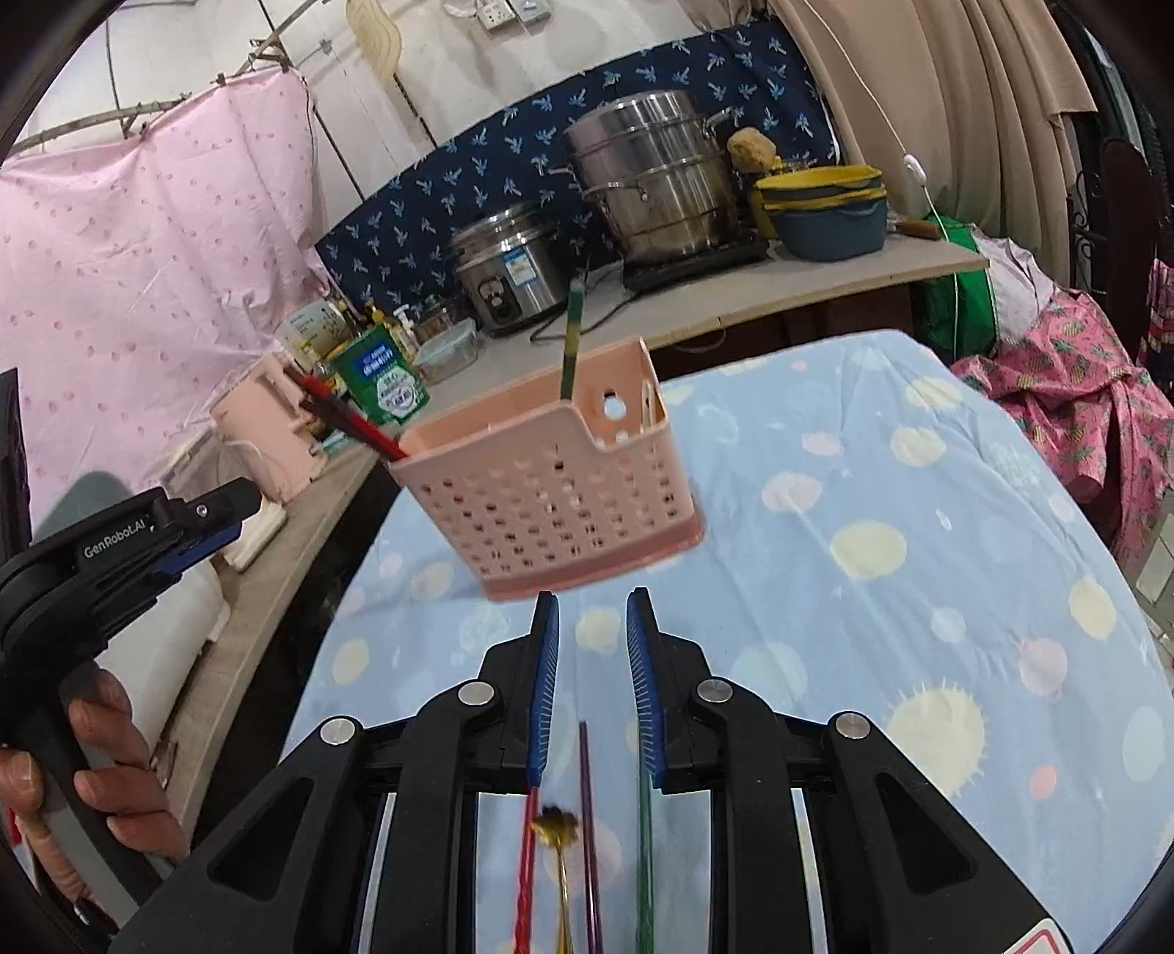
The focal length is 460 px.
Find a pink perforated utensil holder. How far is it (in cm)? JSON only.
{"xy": [548, 492], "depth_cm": 29.5}
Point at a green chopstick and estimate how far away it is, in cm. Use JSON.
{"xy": [569, 379], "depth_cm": 24.7}
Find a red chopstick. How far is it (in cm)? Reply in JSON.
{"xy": [527, 856], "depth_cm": 19.4}
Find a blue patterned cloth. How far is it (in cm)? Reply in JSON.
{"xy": [385, 253], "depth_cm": 107.7}
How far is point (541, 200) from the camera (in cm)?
97.6
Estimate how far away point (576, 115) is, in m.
0.811
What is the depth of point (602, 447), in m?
0.279
